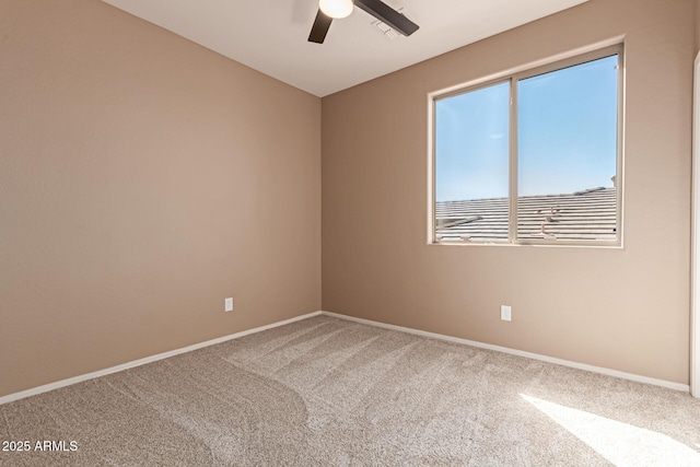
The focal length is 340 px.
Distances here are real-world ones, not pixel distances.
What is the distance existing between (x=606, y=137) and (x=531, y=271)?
1077 millimetres

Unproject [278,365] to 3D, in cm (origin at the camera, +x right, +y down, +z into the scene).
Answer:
(-53, 97, 246)

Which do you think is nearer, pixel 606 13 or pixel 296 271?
pixel 606 13

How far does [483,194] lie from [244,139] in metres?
2.26

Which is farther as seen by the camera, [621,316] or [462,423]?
[621,316]

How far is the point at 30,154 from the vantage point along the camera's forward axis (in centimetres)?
201

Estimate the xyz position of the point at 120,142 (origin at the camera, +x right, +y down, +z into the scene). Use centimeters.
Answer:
(-163, -65, 239)

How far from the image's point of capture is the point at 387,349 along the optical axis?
281 centimetres

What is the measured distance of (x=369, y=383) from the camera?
2178mm

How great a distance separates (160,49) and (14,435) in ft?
8.52

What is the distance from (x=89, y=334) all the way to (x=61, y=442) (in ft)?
2.76

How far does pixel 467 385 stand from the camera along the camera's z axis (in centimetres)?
215

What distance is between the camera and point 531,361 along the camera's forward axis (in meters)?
2.53

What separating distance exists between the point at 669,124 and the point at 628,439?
1.82 m

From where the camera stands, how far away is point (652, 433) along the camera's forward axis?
1.63 meters

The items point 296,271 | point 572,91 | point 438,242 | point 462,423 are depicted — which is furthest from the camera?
point 296,271

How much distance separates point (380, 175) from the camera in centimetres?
346

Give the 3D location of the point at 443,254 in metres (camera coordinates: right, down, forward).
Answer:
(0.85, 0.19, 3.04)

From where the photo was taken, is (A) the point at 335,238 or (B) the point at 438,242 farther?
(A) the point at 335,238

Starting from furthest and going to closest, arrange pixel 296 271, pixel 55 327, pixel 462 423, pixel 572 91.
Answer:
pixel 296 271
pixel 572 91
pixel 55 327
pixel 462 423

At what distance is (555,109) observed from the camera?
2570 mm

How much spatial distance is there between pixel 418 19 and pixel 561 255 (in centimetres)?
203

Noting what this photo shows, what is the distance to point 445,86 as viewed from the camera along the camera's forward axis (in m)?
3.01
